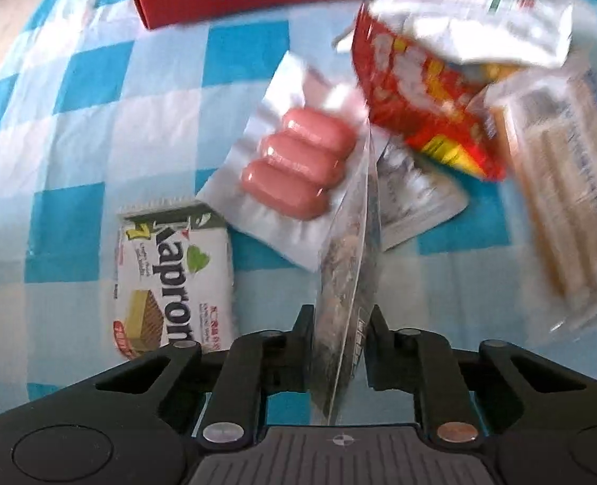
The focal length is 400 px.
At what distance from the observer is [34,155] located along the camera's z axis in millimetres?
214

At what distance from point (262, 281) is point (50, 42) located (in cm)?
26.5

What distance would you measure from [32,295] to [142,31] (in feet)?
0.62

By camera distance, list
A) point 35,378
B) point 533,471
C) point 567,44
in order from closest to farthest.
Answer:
point 533,471
point 567,44
point 35,378

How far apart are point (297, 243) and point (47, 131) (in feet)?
0.61

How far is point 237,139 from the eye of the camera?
20.9 centimetres

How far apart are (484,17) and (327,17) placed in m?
0.10

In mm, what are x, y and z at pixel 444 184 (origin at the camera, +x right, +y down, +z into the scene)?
(74, -30, 192)

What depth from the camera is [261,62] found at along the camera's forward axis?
0.734 ft

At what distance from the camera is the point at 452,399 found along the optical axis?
68 millimetres

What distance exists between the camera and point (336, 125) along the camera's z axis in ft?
0.59

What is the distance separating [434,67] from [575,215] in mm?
109

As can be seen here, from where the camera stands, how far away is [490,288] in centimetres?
18.3

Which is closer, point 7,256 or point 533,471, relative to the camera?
point 533,471

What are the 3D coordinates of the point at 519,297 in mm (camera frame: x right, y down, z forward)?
(113, 30, 181)

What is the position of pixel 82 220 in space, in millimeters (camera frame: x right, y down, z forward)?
(-122, -11, 200)

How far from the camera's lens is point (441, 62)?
190mm

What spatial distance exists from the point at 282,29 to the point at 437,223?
15.9cm

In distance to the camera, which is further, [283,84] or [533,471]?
[283,84]

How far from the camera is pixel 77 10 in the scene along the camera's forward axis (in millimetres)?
257

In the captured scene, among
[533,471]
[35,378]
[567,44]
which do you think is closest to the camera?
[533,471]

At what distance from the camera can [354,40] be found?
17.2 cm
